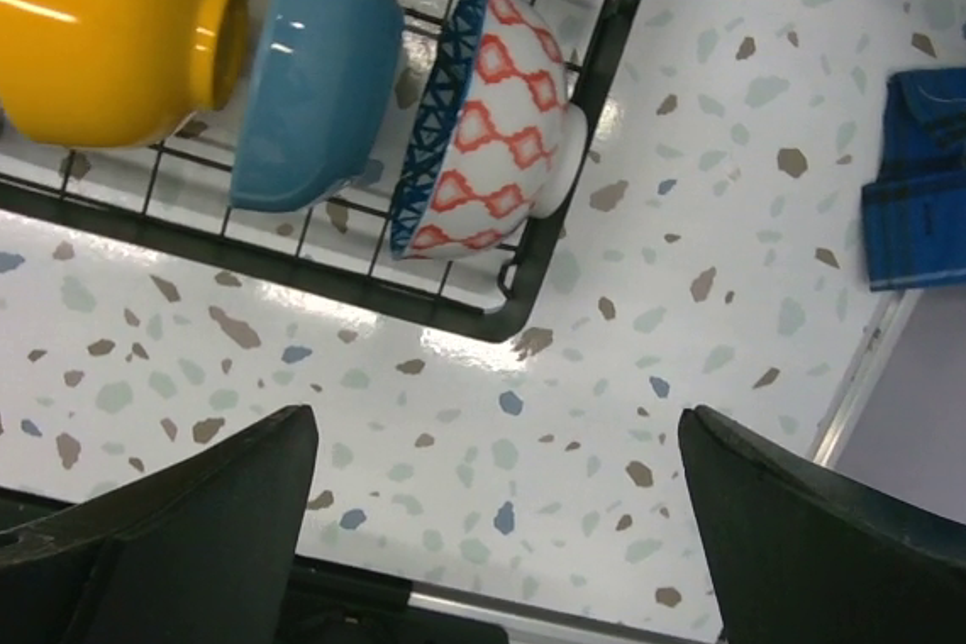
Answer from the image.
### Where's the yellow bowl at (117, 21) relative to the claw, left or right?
Left

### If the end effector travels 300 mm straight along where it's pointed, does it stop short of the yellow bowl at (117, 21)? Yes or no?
No

